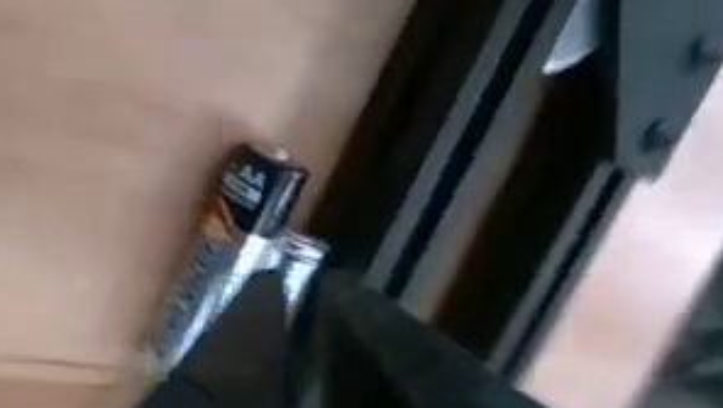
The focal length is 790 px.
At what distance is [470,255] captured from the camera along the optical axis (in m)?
0.184

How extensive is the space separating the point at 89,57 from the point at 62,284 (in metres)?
0.041

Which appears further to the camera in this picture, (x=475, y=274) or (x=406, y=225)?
(x=475, y=274)

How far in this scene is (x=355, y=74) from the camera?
0.517 feet

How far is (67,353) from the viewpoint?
5.57 inches

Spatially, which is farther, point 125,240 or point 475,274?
point 475,274

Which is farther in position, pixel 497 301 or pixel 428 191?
pixel 497 301

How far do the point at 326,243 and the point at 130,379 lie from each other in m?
0.048

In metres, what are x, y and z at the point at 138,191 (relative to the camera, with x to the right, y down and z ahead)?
(-0.040, -0.002, 0.137)

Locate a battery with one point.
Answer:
[235, 265]

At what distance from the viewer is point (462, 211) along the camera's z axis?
16.7 cm

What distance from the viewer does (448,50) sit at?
0.155m

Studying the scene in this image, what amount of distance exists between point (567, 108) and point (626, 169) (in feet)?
0.076

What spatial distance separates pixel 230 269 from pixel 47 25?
0.055m

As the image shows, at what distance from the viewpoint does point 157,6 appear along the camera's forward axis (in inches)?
4.91

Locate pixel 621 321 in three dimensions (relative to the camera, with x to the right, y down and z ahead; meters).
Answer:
(0.076, 0.035, 0.253)

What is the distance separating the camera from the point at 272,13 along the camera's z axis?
0.139m

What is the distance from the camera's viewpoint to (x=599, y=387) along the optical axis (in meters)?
0.262
